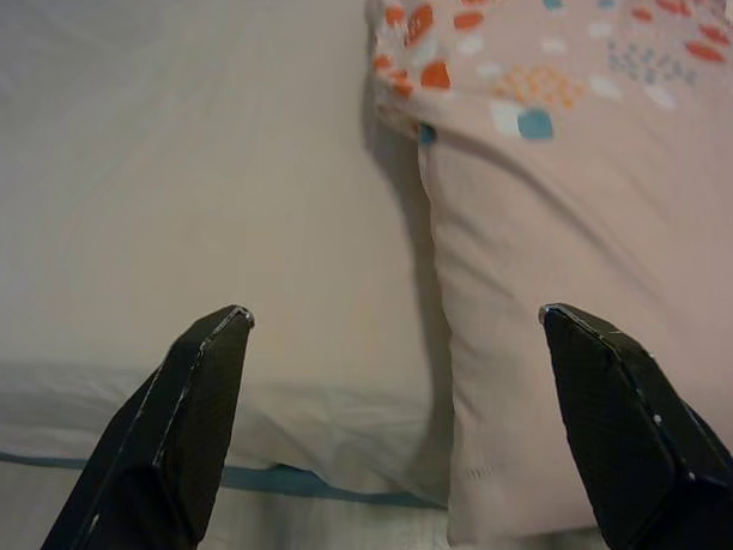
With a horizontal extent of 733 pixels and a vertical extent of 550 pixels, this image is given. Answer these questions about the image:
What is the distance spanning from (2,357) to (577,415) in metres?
0.512

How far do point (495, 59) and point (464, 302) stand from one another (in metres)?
0.199

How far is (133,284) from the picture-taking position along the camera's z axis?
45.9cm

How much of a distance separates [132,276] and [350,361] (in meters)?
0.231

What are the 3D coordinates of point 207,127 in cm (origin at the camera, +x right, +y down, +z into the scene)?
(-18.7, -17.3, 57.2)

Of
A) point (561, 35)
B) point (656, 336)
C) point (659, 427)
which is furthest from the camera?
point (561, 35)

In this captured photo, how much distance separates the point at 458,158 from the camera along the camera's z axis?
1.126ft

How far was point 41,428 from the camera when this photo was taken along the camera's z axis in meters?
0.513

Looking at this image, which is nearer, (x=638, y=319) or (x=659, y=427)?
(x=659, y=427)

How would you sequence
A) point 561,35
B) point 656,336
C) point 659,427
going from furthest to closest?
point 561,35
point 656,336
point 659,427

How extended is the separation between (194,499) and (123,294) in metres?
0.425

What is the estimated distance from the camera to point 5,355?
0.442 meters

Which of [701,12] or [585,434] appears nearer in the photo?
[585,434]

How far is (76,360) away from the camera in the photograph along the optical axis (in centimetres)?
43.0

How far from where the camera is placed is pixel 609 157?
310mm

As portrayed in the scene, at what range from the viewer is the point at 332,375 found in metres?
0.396

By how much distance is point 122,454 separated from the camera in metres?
0.068

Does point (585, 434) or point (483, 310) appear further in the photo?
point (483, 310)

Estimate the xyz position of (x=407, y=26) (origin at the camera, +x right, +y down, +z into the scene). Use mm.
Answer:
(40, -238, 467)

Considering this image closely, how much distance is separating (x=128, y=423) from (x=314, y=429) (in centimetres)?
36.6

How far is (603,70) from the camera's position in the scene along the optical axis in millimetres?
359

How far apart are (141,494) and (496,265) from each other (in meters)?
0.266

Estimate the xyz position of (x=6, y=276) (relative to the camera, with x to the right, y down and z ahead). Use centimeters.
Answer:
(-35.8, 0.1, 48.2)
